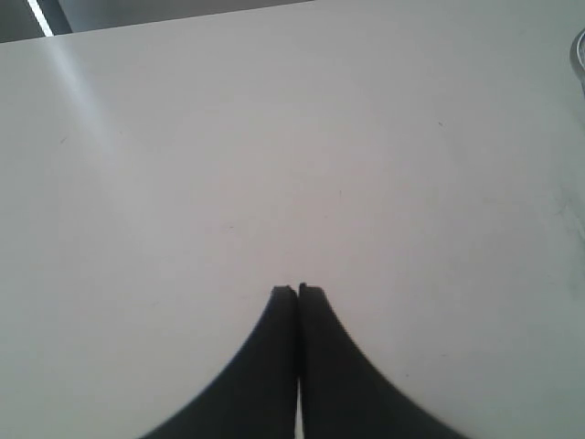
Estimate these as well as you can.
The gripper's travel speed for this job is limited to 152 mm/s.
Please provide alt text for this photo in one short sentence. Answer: A dark gripper points towards a mostly empty pale tabletop.
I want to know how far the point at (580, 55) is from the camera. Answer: Around 32.8 centimetres.
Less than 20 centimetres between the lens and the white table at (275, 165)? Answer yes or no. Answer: No.
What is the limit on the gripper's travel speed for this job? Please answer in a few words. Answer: 152 mm/s
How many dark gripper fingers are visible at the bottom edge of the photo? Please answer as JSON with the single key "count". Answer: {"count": 2}
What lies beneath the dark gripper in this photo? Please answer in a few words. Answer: A pale, smooth tabletop
